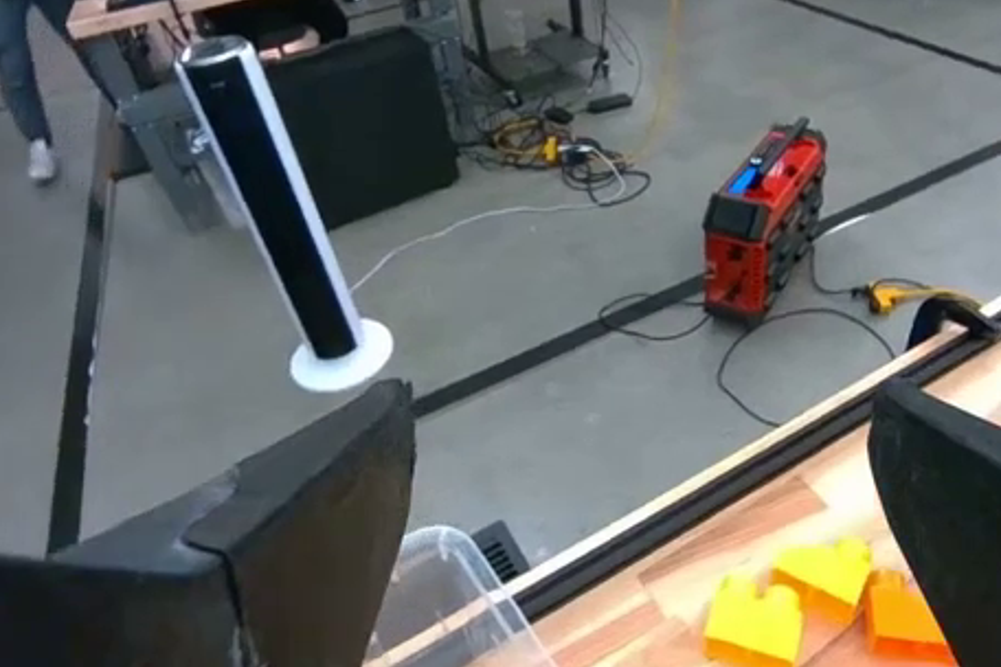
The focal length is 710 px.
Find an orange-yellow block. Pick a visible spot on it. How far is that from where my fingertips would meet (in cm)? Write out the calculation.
Where the fingertips would meet: pixel (647, 412), depth ≈ 11.0 cm
Orange-yellow block: pixel (754, 632), depth ≈ 50.0 cm
Forward = object depth - fingertip depth = 50.0 - 11.0 = 39.0 cm
Right of the fingertips ≈ 11.2 cm
Down from the fingertips ≈ 22.5 cm
Distance = √(forward² + right² + down²) = √(39.0² + 11.2² + 22.5²) = 46.4 cm
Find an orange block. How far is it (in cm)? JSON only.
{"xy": [905, 632], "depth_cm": 48.9}
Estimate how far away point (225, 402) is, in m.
2.013
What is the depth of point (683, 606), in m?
0.552
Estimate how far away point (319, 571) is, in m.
0.073
